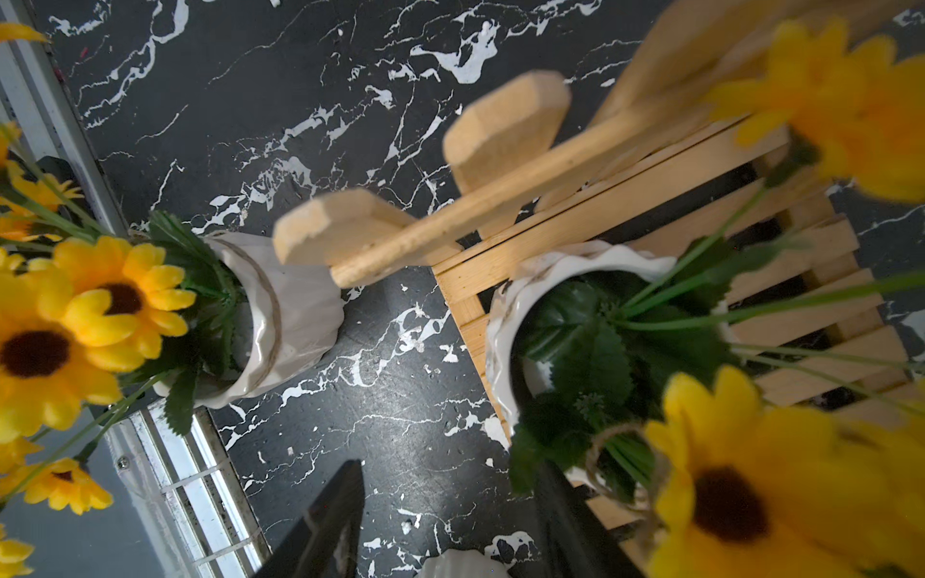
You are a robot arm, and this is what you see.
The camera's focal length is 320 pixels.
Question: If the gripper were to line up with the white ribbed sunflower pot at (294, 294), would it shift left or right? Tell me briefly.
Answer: Left!

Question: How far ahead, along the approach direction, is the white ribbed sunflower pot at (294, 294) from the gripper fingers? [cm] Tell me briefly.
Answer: I'd say 9.8 centimetres.

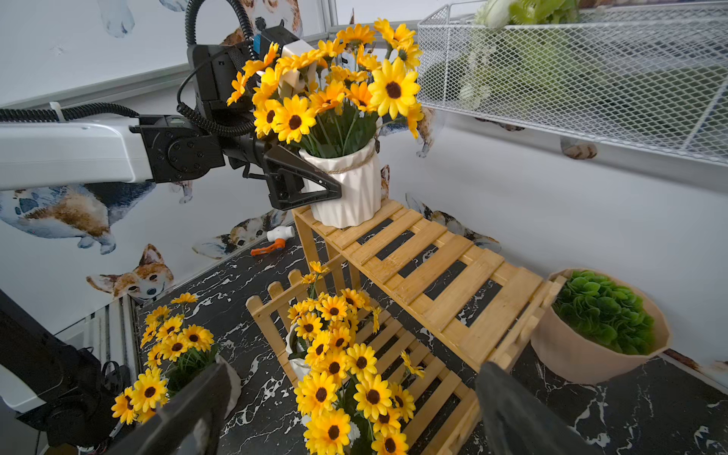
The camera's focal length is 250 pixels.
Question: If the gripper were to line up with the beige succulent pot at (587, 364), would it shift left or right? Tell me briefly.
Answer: Right!

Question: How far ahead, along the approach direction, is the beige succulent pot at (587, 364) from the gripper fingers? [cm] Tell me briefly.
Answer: I'd say 17.7 centimetres.

